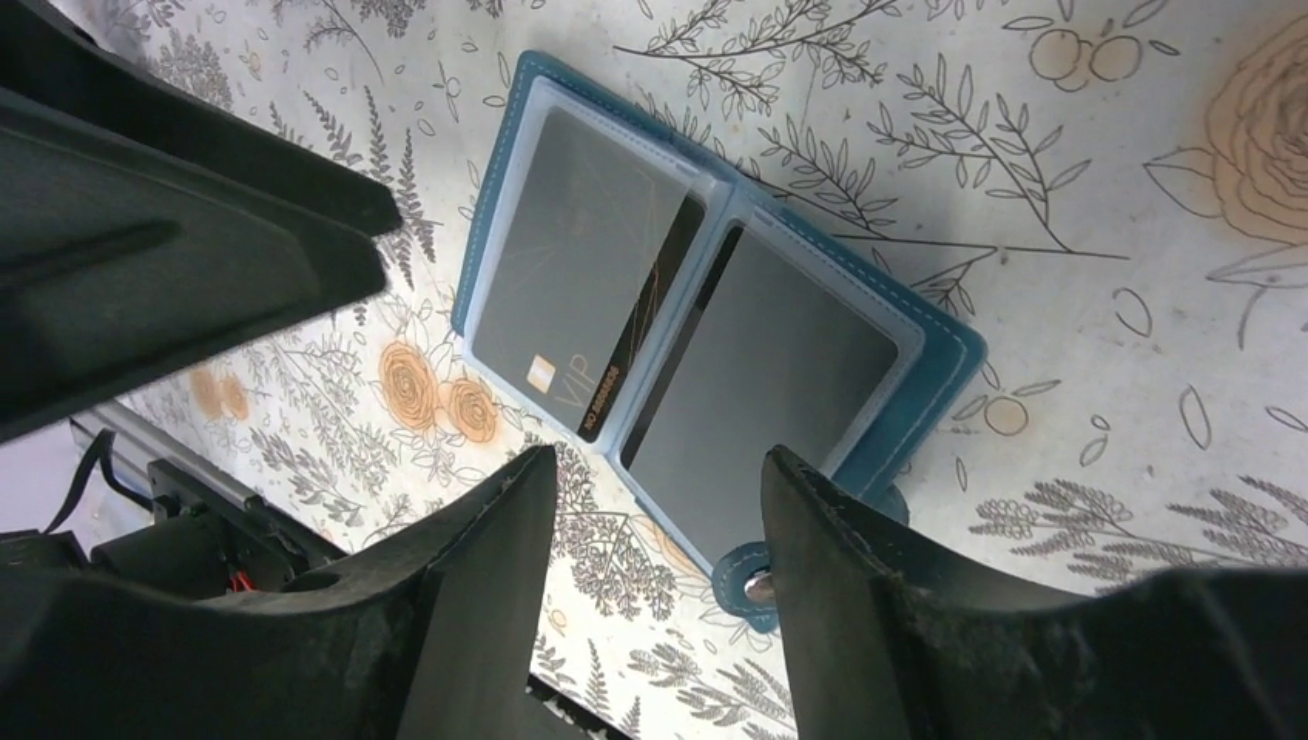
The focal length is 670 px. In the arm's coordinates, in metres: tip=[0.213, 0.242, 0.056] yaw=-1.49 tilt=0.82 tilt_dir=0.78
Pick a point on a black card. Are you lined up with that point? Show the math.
Black card: pixel (606, 216)
Where the gripper would land if it went straight down: (739, 413)
Offset right in the image ≈ -0.042 m
Offset up in the image ≈ 0.051 m
Image right, in the arm's axes = (cos(yaw), sin(yaw)) = (cos(-1.49), sin(-1.49)) = (0.081, -0.997)
Image up, in the arm's axes = (-sin(yaw), cos(yaw)) = (0.997, 0.081)
Move = offset right · image right + offset up · image up = -0.042 · (0.081, -0.997) + 0.051 · (0.997, 0.081) = (0.047, 0.046) m
New position = tip + move = (0.213, 0.242) + (0.047, 0.046) = (0.260, 0.288) m
Length of the move = √(0.047² + 0.046²) = 0.066 m
Lined up (within 0.02 m)? 0.066 ≥ 0.02, so no
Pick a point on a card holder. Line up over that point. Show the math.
Card holder: pixel (670, 316)
Where the gripper would land if it went straight down: (739, 413)
Offset right in the image ≈ -0.022 m
Offset up in the image ≈ 0.024 m
Image right, in the arm's axes = (cos(yaw), sin(yaw)) = (cos(-1.49), sin(-1.49)) = (0.081, -0.997)
Image up, in the arm's axes = (-sin(yaw), cos(yaw)) = (0.997, 0.081)
Move = offset right · image right + offset up · image up = -0.022 · (0.081, -0.997) + 0.024 · (0.997, 0.081) = (0.022, 0.024) m
New position = tip + move = (0.213, 0.242) + (0.022, 0.024) = (0.235, 0.266) m
Length of the move = √(0.022² + 0.024²) = 0.033 m
Lined up before moving (within 0.02 m)? 0.033 ≥ 0.02, so no
